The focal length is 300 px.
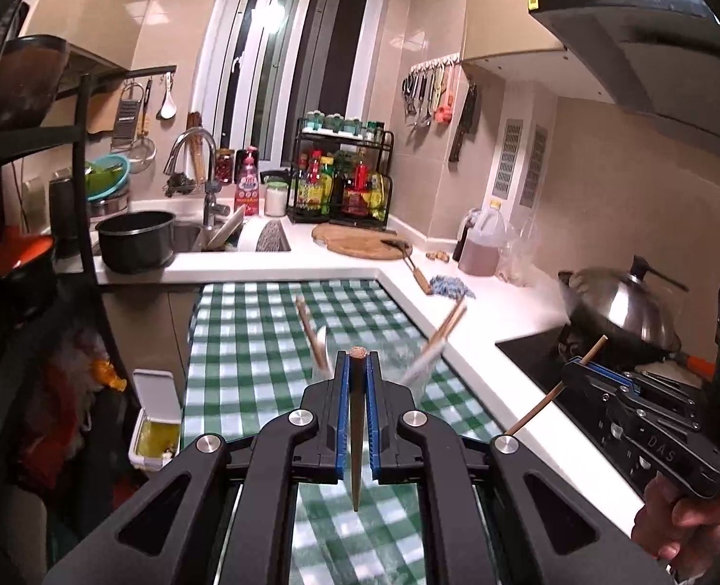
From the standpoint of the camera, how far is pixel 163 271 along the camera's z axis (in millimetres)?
628

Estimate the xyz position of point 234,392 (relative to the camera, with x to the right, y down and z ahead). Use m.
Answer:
(-0.200, 0.161, 0.425)

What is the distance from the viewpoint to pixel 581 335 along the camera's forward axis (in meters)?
0.498

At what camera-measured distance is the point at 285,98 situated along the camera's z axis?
1.079 m

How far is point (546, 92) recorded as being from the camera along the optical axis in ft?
2.307

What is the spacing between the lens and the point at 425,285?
0.744 metres

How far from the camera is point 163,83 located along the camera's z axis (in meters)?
0.769

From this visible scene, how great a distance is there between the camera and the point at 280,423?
7.5 centimetres

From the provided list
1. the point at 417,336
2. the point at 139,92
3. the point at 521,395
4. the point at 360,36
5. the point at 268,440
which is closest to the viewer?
the point at 268,440

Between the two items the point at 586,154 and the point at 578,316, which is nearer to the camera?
the point at 578,316

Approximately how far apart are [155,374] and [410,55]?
155.3cm

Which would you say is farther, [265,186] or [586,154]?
[265,186]

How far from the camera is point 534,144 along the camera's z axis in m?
0.791

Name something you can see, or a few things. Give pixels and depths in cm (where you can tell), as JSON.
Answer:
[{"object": "wooden chopstick", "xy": [356, 430]}, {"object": "lidded wok", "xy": [622, 309]}, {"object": "small bin", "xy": [158, 420], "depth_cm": 78.0}, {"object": "green checked cloth", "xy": [257, 353], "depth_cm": 52.0}]

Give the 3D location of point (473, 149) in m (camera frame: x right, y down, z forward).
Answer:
(0.392, -0.488, 0.882)

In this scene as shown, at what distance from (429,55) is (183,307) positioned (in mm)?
1218

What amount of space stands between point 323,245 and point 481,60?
0.800m

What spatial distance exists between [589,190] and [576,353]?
56.0 centimetres
